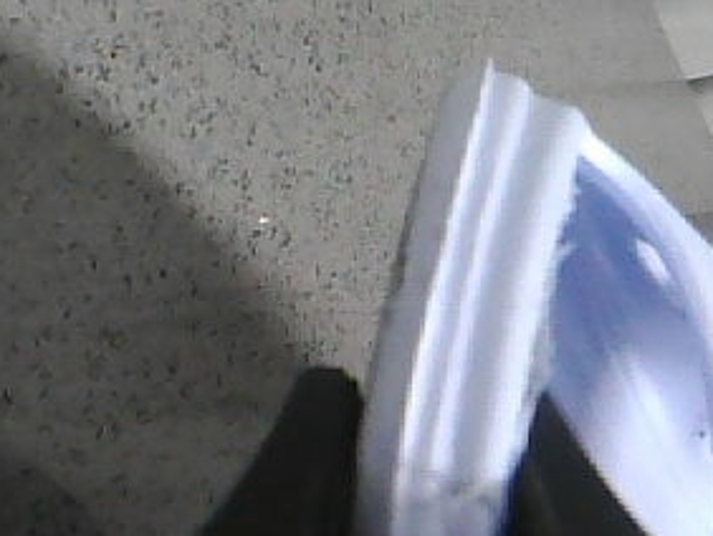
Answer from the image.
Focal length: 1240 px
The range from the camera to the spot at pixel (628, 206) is 5 in.
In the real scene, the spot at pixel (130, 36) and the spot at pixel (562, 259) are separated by 6 in, point to point.
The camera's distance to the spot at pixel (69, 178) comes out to 10 in.
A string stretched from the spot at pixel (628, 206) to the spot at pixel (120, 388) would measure 6 in.
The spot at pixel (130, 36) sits 11 in from the camera.
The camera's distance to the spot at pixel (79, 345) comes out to 10 in.
